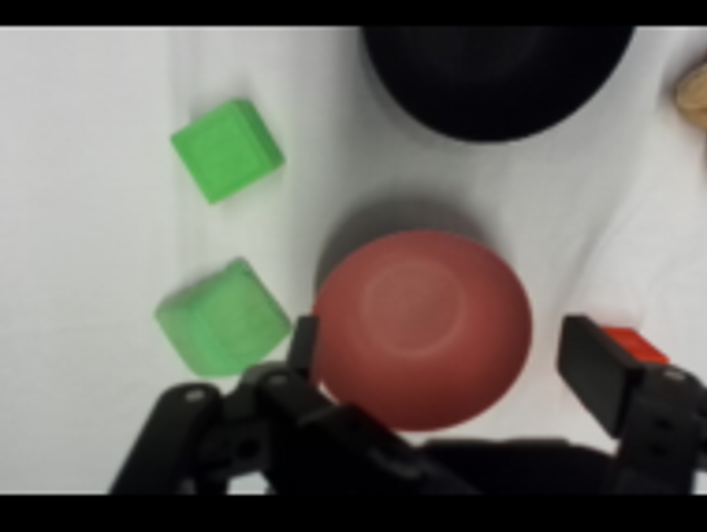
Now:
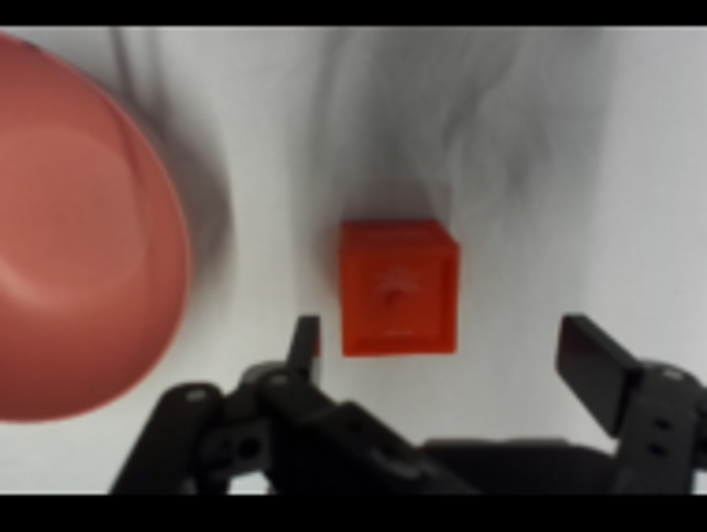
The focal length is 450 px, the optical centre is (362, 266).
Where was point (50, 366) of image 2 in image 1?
[399, 396]
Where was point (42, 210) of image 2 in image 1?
[402, 302]
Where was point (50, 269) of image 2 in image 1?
[395, 336]
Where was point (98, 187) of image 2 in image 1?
[438, 293]
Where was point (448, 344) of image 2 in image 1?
hidden
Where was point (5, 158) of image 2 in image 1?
[390, 272]
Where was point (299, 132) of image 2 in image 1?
[563, 274]
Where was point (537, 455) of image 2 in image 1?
on the gripper
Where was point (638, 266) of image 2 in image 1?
out of view
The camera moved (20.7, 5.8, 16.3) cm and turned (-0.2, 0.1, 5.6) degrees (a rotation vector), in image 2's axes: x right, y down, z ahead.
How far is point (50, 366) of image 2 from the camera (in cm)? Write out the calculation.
Same point in image 1: (399, 396)
Lens distortion: small
Corrected for the turn = (399, 396) rotated by (0.2, -0.1, -5.6) degrees = (411, 390)
Parallax in x = 411 - 50 = 361 px
Pixels from centre = 411 - 362 = 49 px
Depth = (focal length * move right - pixels from centre * move ahead) / parallax = (450 * 20.7 - 49 * 16.3) / 361 = (9315 - 798.7) / 361 = 8516.3 / 361 = 23.6 cm
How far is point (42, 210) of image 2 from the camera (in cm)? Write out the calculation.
Same point in image 1: (402, 302)
Lens distortion: small
Corrected for the turn = (402, 302) rotated by (0.2, -0.1, -5.6) degrees = (404, 296)
Parallax in x = 404 - 42 = 362 px
Pixels from centre = 404 - 362 = 42 px
Depth = (focal length * move right - pixels from centre * move ahead) / parallax = (450 * 20.7 - 42 * 16.3) / 362 = (9315 - 684.6) / 362 = 8630.4 / 362 = 23.8 cm
